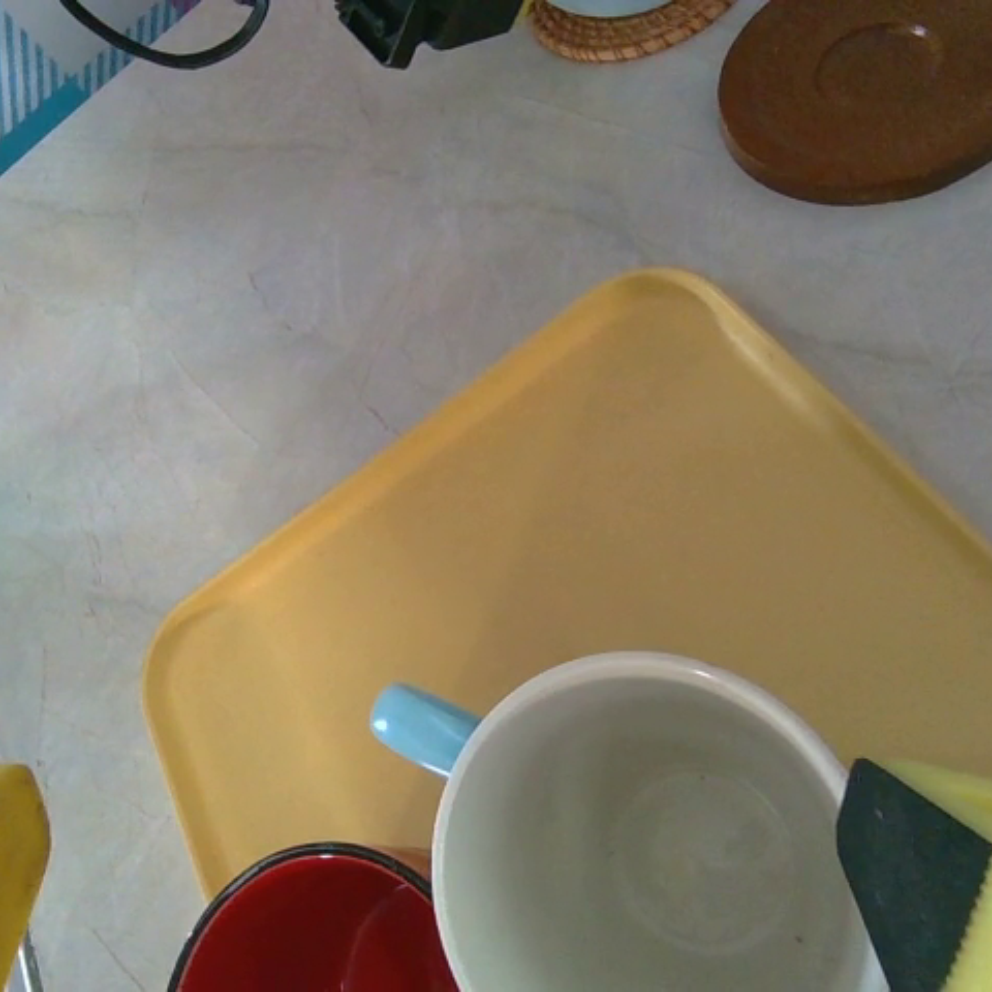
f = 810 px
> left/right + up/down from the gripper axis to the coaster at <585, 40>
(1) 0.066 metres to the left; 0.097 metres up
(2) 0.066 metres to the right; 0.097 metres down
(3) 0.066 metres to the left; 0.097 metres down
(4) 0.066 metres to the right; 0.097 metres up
(4) 0.066 metres to the right; 0.097 metres up
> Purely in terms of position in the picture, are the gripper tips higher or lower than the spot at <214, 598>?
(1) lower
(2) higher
(1) lower
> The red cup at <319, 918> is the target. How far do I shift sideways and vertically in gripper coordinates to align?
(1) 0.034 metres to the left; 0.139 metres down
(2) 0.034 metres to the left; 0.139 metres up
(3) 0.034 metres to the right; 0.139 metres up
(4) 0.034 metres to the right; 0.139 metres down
(1) 0.034 metres to the left; 0.139 metres down
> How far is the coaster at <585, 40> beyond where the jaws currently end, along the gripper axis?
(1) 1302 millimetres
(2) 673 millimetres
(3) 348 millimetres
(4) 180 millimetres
(3) 348 millimetres
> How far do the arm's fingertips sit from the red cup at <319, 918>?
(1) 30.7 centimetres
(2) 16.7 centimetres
(2) 16.7 centimetres
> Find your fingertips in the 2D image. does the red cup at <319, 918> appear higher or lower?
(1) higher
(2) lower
(2) lower
